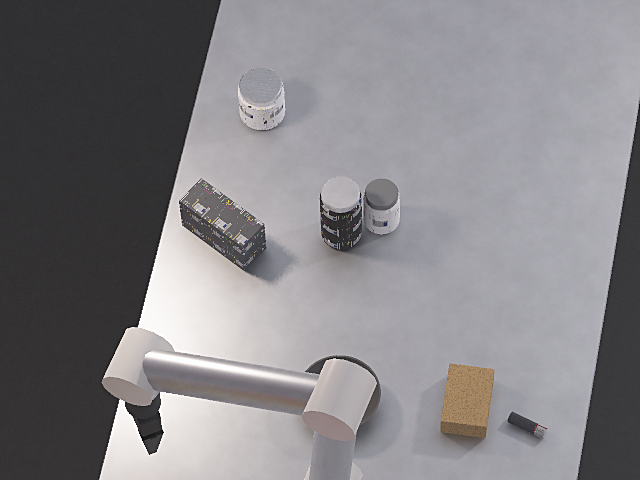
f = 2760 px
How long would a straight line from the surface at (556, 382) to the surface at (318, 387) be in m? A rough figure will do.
Around 0.8 m
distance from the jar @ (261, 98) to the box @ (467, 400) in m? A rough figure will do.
Around 0.7 m
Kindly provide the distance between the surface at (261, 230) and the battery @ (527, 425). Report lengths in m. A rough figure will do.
Around 0.6 m
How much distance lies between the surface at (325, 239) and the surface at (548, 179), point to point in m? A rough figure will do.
Around 0.4 m
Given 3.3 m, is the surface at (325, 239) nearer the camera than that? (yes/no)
No
